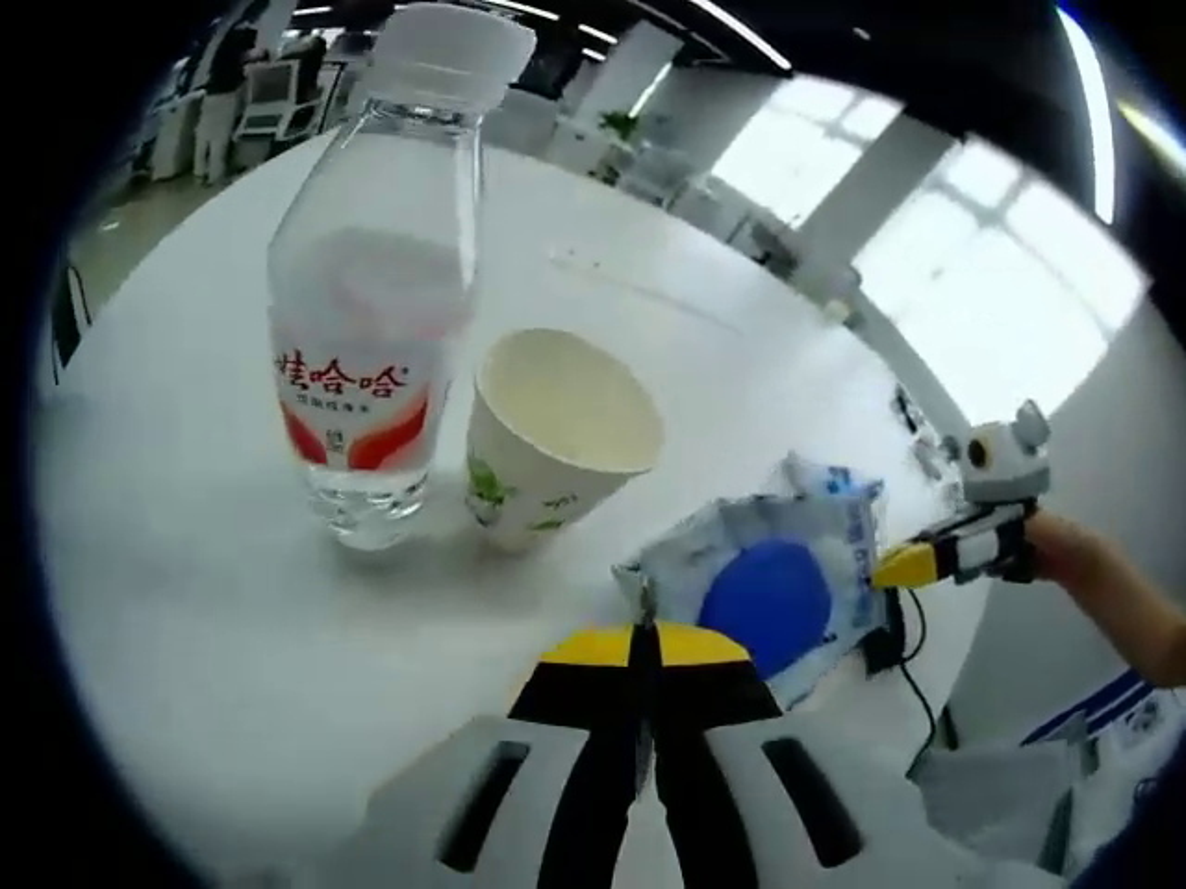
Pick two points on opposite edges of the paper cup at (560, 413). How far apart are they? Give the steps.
True span ≈ 7.7 cm
Opposite edges: (467, 479), (627, 368)
Span in the image = √((627 - 467)² + (479 - 368)²) = 195 px
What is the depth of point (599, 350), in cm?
15.7
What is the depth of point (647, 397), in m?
0.155
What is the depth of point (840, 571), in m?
0.210
